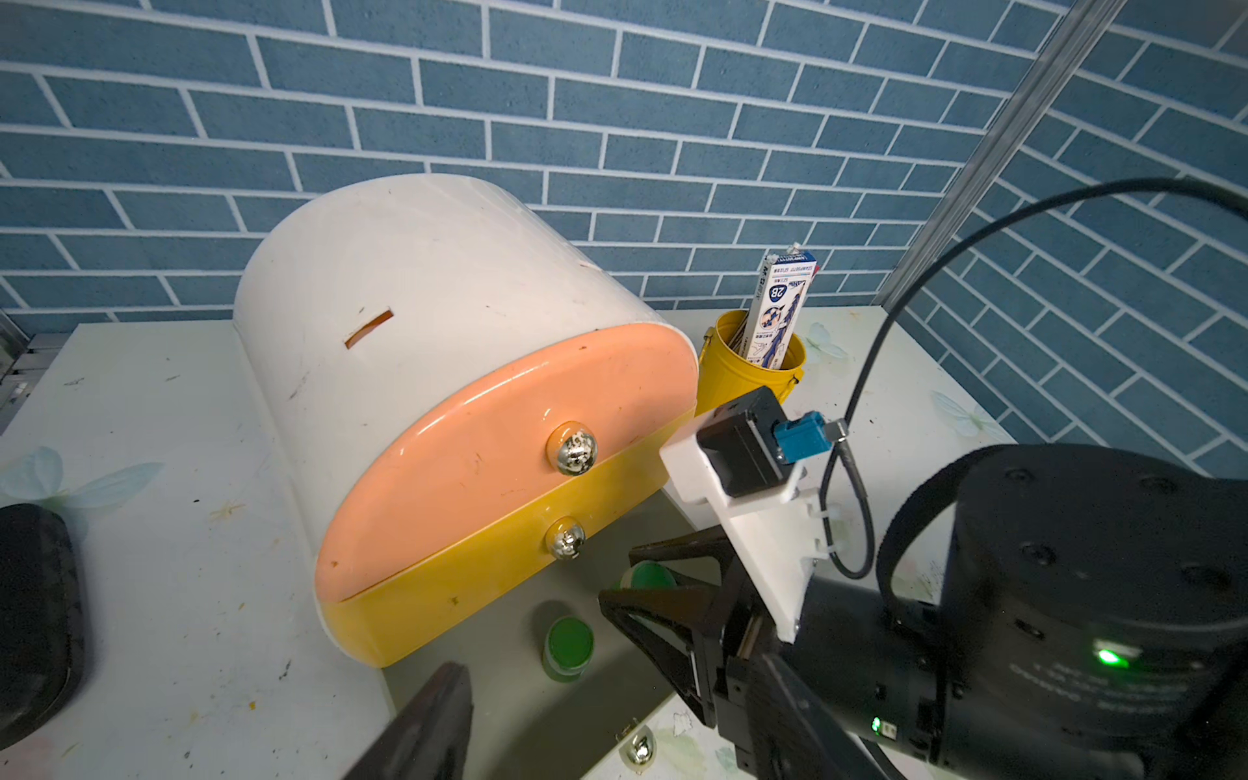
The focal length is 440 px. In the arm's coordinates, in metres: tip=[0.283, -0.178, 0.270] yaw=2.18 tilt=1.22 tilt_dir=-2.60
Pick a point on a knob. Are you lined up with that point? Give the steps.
Knob: pixel (569, 445)
Where the gripper would land if lowered straight down: below the image
Error right in the image ≈ -0.009 m
Error up in the image ≈ 0.096 m
Image right, in the arm's axes = (cos(yaw), sin(yaw)) = (cos(2.18), sin(2.18)) = (-0.572, 0.820)
Image up, in the arm's axes = (-sin(yaw), cos(yaw)) = (-0.820, -0.572)
Move = error right * image right + error up * image up = -0.009 * (-0.572, 0.820) + 0.096 * (-0.820, -0.572) = (-0.074, -0.062) m
Goal = tip + move = (0.283, -0.178) + (-0.074, -0.062) = (0.209, -0.240) m
Distance to move = sqrt((-0.074)^2 + (-0.062)^2) = 0.097 m
Lined up (within 0.02 m)? 0.097 >= 0.02, so no
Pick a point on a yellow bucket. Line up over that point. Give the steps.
Yellow bucket: pixel (730, 375)
Where the gripper would land if lowered straight down: below the image
Error right in the image ≈ 0.160 m
Error up in the image ≈ 0.308 m
Image right, in the arm's axes = (cos(yaw), sin(yaw)) = (cos(2.18), sin(2.18)) = (-0.572, 0.820)
Image up, in the arm's axes = (-sin(yaw), cos(yaw)) = (-0.820, -0.572)
Move = error right * image right + error up * image up = 0.160 * (-0.572, 0.820) + 0.308 * (-0.820, -0.572) = (-0.344, -0.045) m
Goal = tip + move = (0.283, -0.178) + (-0.344, -0.045) = (-0.061, -0.223) m
Distance to move = sqrt((-0.344)^2 + (-0.045)^2) = 0.347 m
Lined up already (within 0.02 m)? 0.347 >= 0.02, so no
